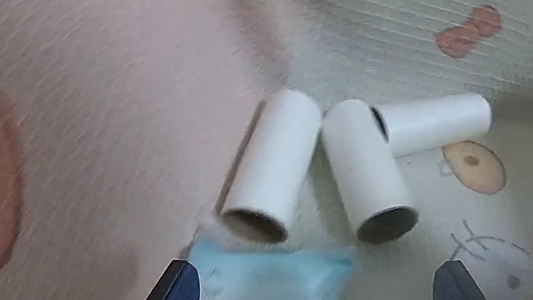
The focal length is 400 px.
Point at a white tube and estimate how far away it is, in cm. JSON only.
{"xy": [375, 194], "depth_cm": 24.4}
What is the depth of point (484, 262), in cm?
24.6
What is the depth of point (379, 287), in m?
0.229
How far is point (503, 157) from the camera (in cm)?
31.5
